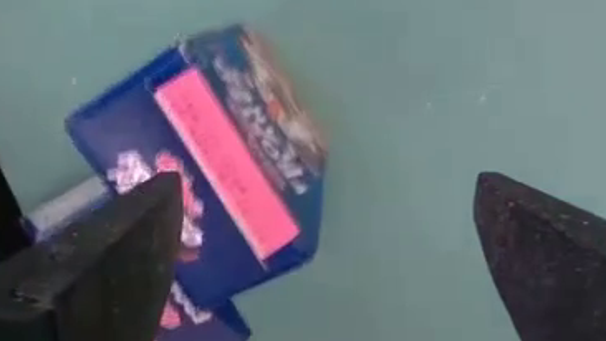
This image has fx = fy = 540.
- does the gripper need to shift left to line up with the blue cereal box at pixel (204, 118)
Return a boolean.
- true
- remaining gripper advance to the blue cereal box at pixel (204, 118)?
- 4.1 centimetres
